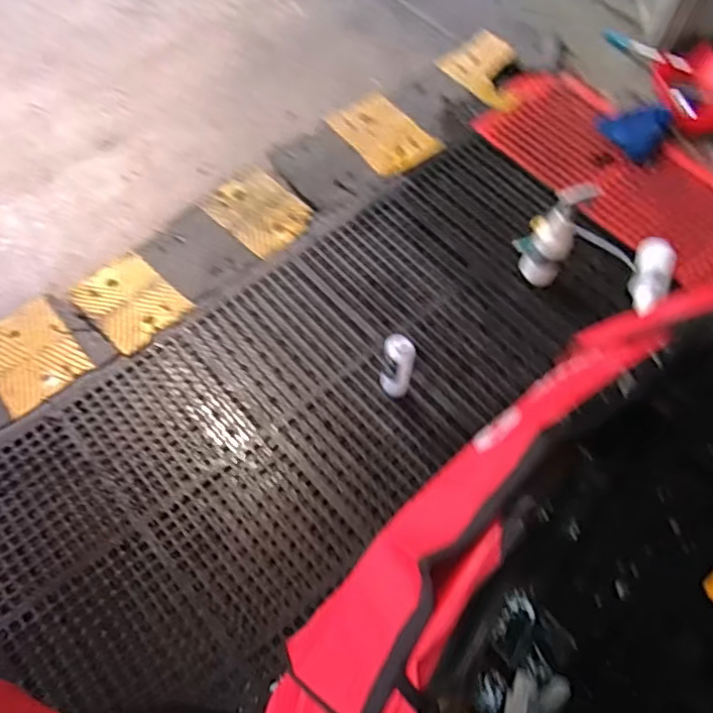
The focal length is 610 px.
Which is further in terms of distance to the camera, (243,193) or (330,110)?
(330,110)

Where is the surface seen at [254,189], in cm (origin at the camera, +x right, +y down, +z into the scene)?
(-31.8, -50.5, 192.5)

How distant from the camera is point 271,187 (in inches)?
76.02

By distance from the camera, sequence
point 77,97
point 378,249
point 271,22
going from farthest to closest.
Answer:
1. point 271,22
2. point 77,97
3. point 378,249

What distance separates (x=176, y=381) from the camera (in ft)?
5.18

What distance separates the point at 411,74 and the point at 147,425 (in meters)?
1.50

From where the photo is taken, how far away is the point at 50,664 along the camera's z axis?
1.19m

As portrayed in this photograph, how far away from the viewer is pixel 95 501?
1384 millimetres

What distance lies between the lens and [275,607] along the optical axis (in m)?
1.30

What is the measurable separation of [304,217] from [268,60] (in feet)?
2.37

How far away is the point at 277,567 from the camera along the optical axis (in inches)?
52.70

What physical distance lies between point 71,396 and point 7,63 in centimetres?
134.9

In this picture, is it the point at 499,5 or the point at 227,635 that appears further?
the point at 499,5

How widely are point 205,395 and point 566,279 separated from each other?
1097 millimetres

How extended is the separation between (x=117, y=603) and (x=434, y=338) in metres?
1.03

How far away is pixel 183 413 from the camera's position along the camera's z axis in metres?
1.53

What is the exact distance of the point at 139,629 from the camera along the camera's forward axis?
124.6 centimetres

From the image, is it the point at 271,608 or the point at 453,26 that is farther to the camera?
the point at 453,26

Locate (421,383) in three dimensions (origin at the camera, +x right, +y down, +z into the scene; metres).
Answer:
(0.167, 0.078, 1.622)

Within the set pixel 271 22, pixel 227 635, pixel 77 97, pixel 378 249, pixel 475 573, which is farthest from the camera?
pixel 271 22

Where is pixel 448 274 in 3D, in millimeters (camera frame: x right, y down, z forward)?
(257, -224, 1798)

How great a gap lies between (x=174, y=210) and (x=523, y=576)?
64.71 inches

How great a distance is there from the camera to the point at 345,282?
176.3 cm
